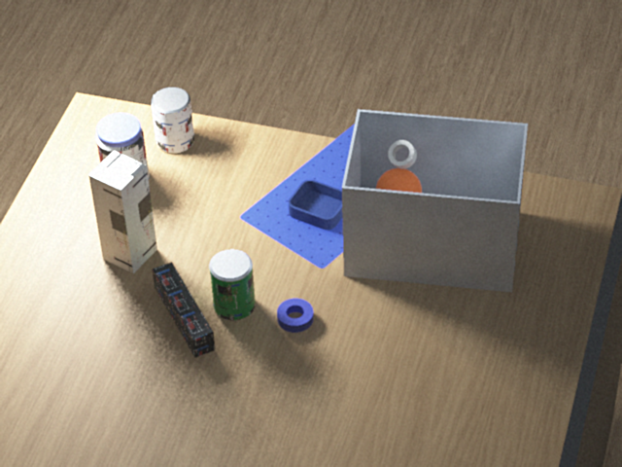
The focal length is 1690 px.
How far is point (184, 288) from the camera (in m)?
2.943
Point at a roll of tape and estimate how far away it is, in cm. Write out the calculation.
Position in the image: (396, 148)
Endpoints: (392, 144), (411, 164)
Apparent span = √((411 − 392)² + (164 − 144)²) = 28 px
Real span ≈ 5.1 cm
Distance from the camera = focal length × real span / apparent span = 1690 × 5.1 / 28 = 307.8 cm
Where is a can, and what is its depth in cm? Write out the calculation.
Position in the image: (173, 120)
Endpoints: (169, 87), (177, 152)
Apparent span = √((177 − 169)² + (152 − 87)²) = 65 px
Real span ≈ 12.5 cm
Distance from the camera = focal length × real span / apparent span = 1690 × 12.5 / 65 = 325.0 cm
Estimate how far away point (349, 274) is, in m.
3.015
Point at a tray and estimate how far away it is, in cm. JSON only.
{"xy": [316, 204], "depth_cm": 314.3}
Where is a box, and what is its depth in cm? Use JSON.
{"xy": [184, 309], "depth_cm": 290.8}
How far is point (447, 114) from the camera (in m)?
4.335
